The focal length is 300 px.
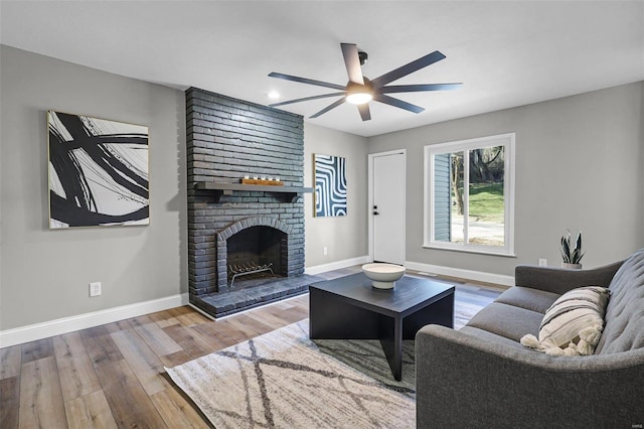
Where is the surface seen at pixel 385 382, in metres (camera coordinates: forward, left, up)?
(1.94, -0.41, -1.07)

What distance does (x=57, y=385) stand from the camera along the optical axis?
6.43 feet

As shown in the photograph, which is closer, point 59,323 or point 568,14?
point 568,14

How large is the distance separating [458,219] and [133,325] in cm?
443

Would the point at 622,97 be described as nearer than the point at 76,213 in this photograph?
No

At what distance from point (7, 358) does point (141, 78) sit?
8.63 ft

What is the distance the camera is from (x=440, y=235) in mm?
4910

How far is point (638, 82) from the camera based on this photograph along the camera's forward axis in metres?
3.19

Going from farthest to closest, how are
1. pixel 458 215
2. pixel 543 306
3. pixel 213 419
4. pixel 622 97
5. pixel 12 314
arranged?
pixel 458 215
pixel 622 97
pixel 12 314
pixel 543 306
pixel 213 419

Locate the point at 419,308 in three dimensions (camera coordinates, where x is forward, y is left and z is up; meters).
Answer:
(2.02, -0.64, -0.62)

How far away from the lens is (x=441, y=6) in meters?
1.99

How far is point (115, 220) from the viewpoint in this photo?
9.74 ft

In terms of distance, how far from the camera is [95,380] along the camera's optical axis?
2.01 metres

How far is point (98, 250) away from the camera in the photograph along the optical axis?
2.90 metres

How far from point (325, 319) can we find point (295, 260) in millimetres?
1855

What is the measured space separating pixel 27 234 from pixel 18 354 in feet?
3.11

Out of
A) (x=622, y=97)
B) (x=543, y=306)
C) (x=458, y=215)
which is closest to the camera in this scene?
(x=543, y=306)

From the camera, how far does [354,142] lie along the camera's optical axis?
5547 millimetres

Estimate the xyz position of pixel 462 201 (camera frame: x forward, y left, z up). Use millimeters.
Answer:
(4672, -2151, 193)

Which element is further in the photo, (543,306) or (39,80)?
(39,80)

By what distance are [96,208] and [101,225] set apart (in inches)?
6.2

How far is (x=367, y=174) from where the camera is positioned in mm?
5793

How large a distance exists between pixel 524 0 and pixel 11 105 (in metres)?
3.87
